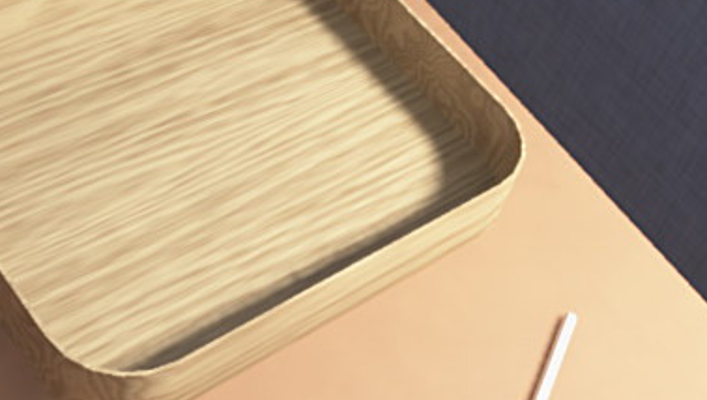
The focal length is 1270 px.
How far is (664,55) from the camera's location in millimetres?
1047

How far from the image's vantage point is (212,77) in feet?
2.64

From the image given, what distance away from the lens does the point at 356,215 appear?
0.76 metres

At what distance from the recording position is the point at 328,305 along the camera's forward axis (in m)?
0.69

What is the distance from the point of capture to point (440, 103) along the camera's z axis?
0.82 m

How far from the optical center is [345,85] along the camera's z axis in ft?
2.71
